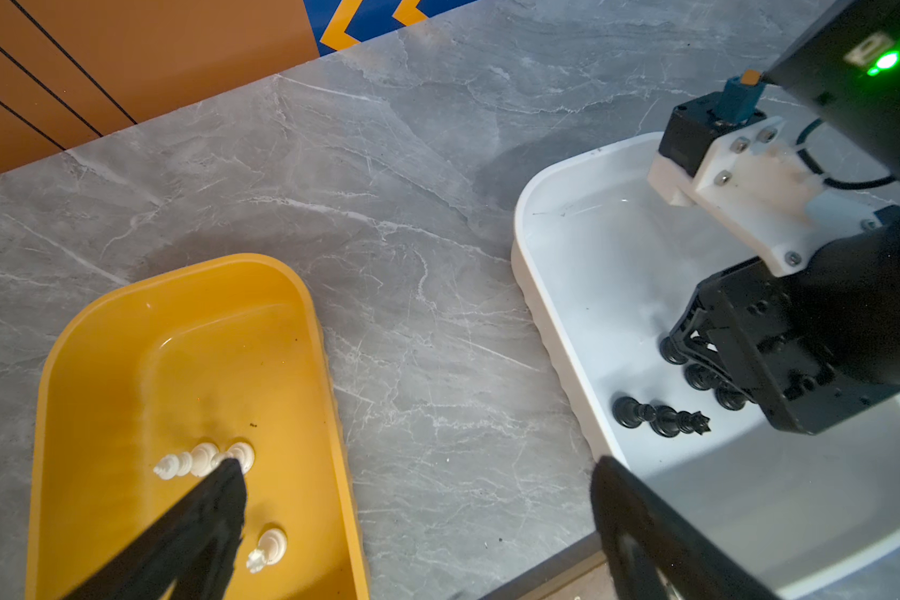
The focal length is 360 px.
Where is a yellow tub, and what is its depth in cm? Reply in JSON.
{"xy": [185, 348], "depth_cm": 27.8}
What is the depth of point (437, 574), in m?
0.232
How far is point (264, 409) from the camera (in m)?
0.263
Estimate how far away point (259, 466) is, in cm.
25.1
